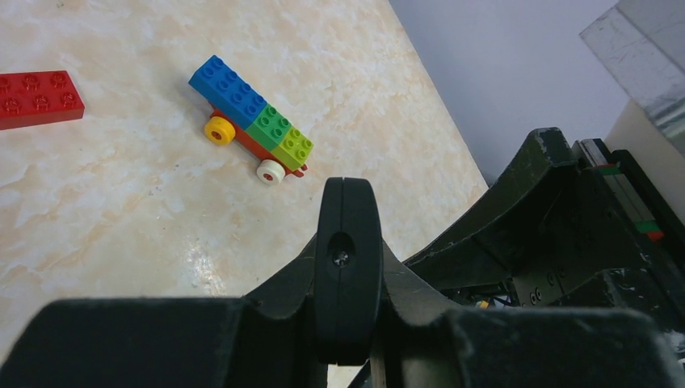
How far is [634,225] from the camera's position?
0.106m

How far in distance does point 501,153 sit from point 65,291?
744 mm

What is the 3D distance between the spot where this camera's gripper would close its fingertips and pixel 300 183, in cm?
26.2

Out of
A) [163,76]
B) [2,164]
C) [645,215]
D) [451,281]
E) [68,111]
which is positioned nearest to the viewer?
[645,215]

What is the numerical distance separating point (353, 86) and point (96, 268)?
1.300 feet

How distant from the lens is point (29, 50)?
0.267 meters

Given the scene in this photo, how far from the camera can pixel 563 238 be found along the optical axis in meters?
0.142

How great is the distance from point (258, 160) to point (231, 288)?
0.444 ft

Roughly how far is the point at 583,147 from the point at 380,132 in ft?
1.346

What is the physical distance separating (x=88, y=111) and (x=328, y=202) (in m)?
0.298

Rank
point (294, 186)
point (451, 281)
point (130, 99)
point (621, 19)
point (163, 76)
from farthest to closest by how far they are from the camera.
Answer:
point (294, 186) > point (163, 76) > point (130, 99) > point (451, 281) > point (621, 19)

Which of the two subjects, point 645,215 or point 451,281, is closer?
point 645,215

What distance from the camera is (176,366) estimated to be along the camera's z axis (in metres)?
0.031

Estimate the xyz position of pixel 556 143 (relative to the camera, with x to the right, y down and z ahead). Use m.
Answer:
(0.078, -0.019, 0.130)

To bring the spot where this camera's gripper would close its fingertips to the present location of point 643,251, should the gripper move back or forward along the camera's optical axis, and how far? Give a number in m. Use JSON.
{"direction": "back", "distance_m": 0.048}

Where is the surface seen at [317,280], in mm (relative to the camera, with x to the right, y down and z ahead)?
(-6, 18, 74)

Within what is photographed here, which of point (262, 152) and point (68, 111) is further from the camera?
point (262, 152)

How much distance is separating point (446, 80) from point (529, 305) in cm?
65.3

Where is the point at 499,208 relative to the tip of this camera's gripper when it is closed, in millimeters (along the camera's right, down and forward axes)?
(66, -13, 3)

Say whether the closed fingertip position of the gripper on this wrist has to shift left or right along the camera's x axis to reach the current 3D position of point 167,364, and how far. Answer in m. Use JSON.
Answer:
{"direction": "left", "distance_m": 0.016}

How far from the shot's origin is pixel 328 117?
46.7 centimetres

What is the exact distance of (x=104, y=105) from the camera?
11.43 inches

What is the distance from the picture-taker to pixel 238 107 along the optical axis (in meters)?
0.321

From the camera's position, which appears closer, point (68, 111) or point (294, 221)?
point (68, 111)

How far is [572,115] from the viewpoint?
63.9cm

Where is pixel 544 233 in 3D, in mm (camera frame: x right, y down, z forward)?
(89, 18, 156)

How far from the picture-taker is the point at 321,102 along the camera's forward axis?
0.467 metres
